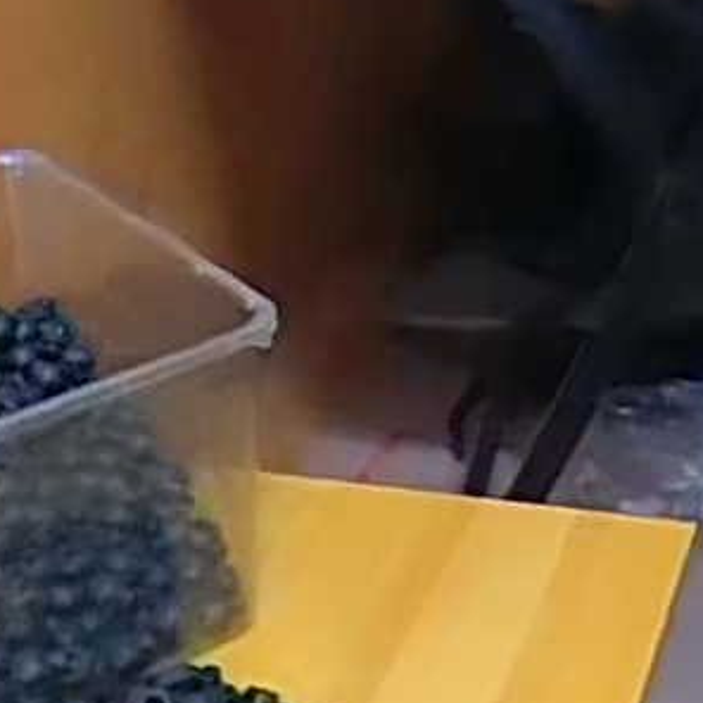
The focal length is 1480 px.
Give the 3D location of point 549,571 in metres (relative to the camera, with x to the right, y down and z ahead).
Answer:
(0.087, 0.096, 0.671)

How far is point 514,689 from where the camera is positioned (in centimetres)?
61.2

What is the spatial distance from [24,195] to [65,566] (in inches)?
9.25

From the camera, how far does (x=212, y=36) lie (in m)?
1.57

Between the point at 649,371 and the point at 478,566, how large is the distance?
972mm

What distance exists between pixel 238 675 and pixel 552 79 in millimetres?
1058

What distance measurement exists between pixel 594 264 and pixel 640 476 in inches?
14.82

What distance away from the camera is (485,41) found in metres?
1.52

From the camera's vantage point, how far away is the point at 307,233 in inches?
73.36

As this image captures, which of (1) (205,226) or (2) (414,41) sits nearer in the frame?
(2) (414,41)

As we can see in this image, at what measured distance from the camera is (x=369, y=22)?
1.51m

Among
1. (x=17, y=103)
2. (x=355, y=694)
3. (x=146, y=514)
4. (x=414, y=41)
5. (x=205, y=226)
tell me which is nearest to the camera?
(x=355, y=694)

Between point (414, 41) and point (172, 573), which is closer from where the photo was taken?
point (172, 573)

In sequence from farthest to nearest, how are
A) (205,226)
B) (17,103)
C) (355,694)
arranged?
(205,226) > (17,103) > (355,694)

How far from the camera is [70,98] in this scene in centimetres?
168.0

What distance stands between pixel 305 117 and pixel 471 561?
3.520 ft

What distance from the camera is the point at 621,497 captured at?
1505mm

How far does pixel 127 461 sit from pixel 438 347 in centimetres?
128.7

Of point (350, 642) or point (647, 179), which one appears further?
point (647, 179)

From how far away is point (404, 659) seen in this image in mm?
627

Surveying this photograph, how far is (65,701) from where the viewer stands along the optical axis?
0.59m

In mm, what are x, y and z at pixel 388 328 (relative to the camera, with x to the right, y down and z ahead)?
(48, -31, 1971)

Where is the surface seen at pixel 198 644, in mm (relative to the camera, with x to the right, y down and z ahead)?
(-63, 119, 619)
